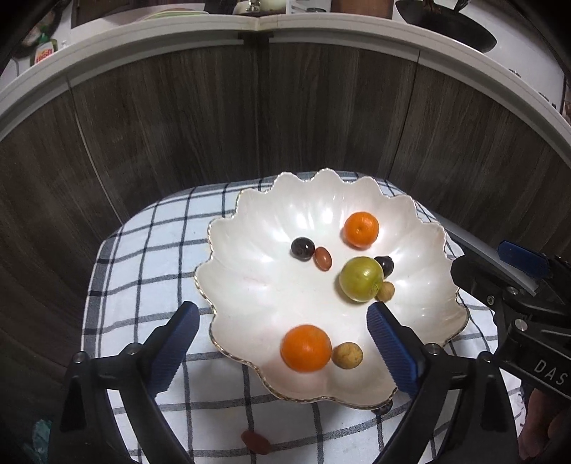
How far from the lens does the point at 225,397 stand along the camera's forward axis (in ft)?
0.550

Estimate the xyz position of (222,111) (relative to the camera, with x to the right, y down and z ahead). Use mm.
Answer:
(-144, -312, 442)

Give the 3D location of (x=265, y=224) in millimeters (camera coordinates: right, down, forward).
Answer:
(-21, -24, 276)

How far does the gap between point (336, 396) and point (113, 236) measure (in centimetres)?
37.9

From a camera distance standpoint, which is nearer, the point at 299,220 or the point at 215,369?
the point at 215,369

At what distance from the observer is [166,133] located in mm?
356

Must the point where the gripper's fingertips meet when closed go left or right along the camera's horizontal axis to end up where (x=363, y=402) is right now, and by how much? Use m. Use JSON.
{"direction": "right", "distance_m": 0.057}

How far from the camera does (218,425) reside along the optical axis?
0.146m

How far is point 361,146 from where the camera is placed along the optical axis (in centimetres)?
44.2

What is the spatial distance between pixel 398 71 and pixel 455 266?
0.401m

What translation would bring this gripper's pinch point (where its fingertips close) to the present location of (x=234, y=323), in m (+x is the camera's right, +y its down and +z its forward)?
(-0.043, 0.037, 0.054)

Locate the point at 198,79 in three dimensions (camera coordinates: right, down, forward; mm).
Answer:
(-175, -340, 339)

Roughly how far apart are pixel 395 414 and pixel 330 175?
1.013 feet

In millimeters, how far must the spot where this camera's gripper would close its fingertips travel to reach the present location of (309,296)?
116

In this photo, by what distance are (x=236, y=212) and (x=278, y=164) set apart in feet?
1.391

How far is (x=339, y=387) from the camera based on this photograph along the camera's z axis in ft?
0.507

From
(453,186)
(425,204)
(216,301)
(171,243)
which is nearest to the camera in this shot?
(216,301)

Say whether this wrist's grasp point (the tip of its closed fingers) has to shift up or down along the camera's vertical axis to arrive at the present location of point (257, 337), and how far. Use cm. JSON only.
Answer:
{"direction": "down", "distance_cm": 5.4}

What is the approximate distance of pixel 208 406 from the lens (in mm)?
158

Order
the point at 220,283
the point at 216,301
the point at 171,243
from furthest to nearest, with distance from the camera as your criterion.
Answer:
the point at 171,243 → the point at 220,283 → the point at 216,301

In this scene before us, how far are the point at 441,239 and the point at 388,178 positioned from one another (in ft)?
0.911

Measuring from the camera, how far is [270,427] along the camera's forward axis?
0.490ft

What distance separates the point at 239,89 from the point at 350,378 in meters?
0.600

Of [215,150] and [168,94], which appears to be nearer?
[168,94]

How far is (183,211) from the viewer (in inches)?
13.09

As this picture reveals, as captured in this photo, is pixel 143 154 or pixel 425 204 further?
pixel 425 204

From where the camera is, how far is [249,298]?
226 millimetres
